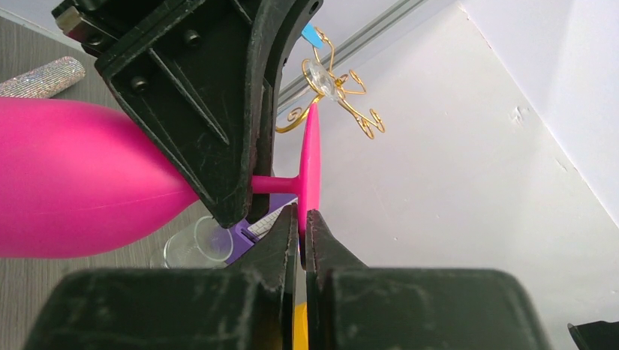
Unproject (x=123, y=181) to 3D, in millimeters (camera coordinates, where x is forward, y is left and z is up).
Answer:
(132, 76, -3)

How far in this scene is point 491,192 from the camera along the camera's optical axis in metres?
0.631

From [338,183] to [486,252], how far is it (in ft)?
1.167

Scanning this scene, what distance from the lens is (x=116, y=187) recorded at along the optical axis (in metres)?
0.130

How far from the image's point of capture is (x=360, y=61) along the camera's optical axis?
0.835 m

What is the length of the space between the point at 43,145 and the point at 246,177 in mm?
78

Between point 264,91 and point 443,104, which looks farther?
point 443,104

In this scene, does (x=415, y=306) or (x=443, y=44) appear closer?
(x=415, y=306)

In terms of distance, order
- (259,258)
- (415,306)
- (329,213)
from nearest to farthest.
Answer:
(415,306) → (259,258) → (329,213)

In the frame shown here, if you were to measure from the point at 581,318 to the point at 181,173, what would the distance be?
67.8 cm

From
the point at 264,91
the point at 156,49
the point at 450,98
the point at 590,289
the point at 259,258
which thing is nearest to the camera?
the point at 259,258

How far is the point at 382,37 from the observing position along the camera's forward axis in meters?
0.813

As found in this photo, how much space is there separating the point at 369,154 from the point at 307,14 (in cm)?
63.6

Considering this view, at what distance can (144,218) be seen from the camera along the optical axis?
0.141 metres

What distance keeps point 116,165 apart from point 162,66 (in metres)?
0.044

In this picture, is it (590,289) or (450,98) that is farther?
(450,98)

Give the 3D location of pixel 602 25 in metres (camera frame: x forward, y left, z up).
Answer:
(0.584, -0.529, 0.269)

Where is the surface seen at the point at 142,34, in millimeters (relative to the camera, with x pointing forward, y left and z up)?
(124, 64, 54)

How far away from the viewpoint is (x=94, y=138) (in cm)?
13.1

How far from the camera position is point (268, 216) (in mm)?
566

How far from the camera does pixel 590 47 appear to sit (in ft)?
1.927

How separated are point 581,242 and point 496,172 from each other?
177mm

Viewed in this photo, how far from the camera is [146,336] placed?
0.098ft
